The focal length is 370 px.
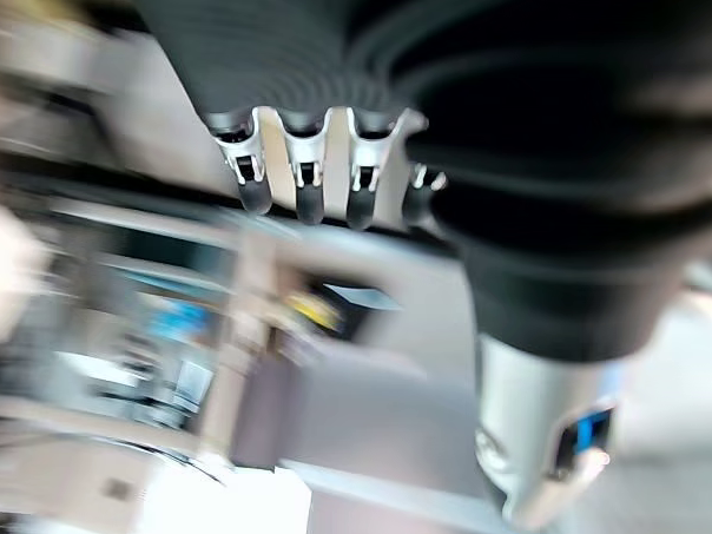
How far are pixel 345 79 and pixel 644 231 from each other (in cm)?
5.2

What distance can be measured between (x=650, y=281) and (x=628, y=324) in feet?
0.04

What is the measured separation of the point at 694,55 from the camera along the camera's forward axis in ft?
0.13

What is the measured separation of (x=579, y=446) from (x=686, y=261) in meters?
0.08

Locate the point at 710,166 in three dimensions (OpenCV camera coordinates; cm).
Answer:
(4.7, -1.3, 4.8)

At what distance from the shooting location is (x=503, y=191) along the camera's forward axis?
0.198 feet

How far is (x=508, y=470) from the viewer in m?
0.16

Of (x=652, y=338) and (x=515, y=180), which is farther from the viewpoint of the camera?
(x=652, y=338)

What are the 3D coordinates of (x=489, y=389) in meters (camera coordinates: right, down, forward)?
(0.040, 0.037, 0.108)

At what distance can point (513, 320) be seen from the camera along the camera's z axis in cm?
8.0

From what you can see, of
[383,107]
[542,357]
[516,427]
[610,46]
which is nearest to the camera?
[610,46]

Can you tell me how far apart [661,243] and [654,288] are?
0.02 meters

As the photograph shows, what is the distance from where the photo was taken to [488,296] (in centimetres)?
7.9

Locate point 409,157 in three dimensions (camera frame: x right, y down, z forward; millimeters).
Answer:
(9, -19, 64)

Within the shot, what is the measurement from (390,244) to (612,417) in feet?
0.94

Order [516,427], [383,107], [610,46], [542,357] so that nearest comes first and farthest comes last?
1. [610,46]
2. [383,107]
3. [542,357]
4. [516,427]

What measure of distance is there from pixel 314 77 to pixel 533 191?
0.129ft

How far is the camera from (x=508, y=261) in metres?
0.07

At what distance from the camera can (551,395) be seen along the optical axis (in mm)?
94

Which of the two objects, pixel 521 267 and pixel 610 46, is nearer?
pixel 610 46

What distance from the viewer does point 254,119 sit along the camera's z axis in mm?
108

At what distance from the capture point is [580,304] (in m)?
0.07
